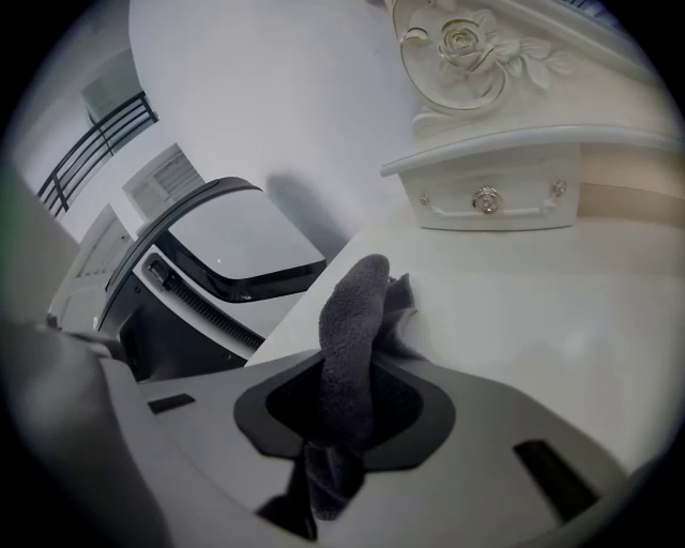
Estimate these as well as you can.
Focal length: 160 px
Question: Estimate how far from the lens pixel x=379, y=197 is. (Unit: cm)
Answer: 36.3

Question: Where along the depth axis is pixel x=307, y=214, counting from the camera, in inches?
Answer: 23.8

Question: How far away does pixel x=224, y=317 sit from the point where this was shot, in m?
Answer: 0.291

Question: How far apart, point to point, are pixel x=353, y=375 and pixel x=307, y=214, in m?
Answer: 0.615

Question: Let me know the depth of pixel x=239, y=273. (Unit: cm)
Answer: 31.2

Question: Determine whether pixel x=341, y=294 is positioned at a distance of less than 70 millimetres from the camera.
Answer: nope

